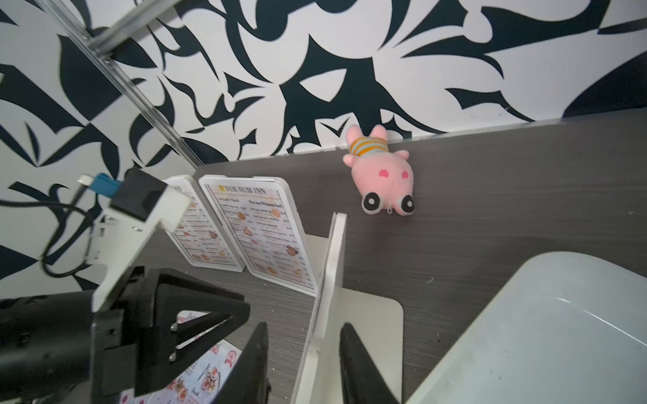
After trading the spots of the pink plush toy and the DIM SUM INN menu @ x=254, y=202, which way would the pink plush toy have moved in the picture, left or right?
Answer:
left
From the camera's viewpoint, would 'go right of the pink plush toy' be a good hint for finding the DIM SUM INN menu?
Answer:
no
